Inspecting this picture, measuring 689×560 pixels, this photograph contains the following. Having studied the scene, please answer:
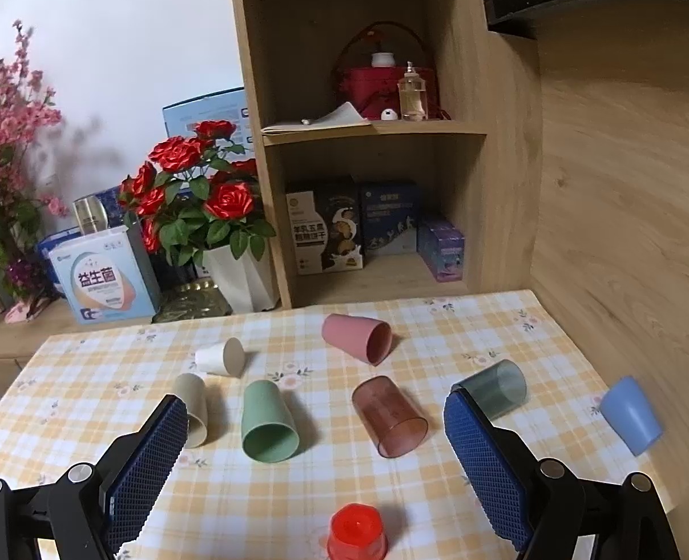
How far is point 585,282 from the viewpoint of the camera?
20.64 inches

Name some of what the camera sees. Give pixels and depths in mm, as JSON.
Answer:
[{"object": "yellow checked table", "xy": [262, 527], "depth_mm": 320}, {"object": "red cup", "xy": [356, 537], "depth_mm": 256}]

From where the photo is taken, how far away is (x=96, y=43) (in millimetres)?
684

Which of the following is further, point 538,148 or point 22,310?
point 22,310

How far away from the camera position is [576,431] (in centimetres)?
39.1

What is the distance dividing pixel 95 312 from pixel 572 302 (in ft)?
3.673

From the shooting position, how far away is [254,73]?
1.711ft

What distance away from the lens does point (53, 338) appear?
0.686 m

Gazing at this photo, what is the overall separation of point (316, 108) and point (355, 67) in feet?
0.498

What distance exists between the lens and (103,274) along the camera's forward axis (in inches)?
28.91

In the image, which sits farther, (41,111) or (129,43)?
(129,43)

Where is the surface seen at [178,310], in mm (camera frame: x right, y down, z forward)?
(-416, 72, 818)

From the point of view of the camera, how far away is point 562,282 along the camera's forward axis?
59.9 centimetres

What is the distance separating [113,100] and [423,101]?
865mm

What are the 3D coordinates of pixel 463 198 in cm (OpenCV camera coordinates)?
(27.4, -18.7, 76.5)

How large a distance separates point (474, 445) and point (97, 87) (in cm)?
120.3

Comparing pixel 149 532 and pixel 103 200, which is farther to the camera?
pixel 103 200

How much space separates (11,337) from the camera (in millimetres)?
762
